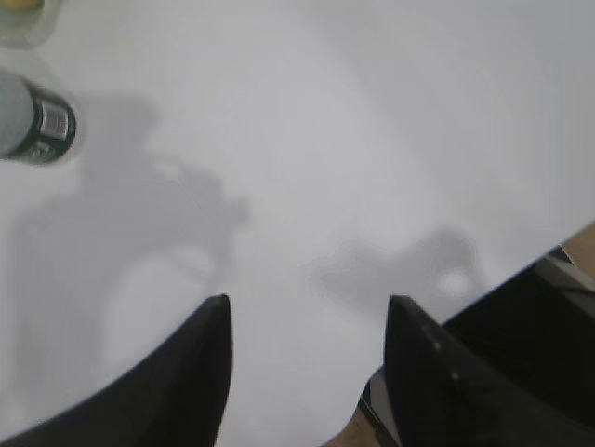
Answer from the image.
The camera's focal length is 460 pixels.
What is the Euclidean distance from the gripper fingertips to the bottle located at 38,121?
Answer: Approximately 10.3in.
